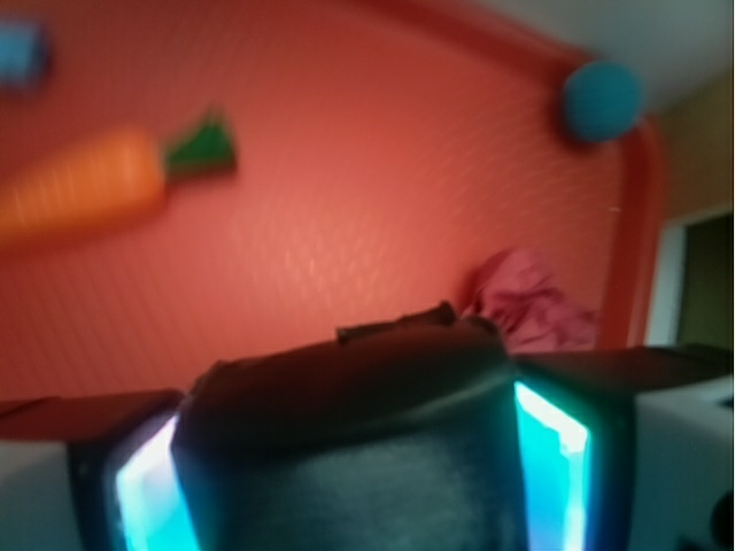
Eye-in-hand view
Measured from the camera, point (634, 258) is 19.1 cm away.
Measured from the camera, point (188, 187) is 17.2 cm away.
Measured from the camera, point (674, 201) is 18.9 cm away.
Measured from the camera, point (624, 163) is 20.5 cm away.
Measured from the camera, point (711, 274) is 20.1 cm away.
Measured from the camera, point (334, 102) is 18.7 cm away.
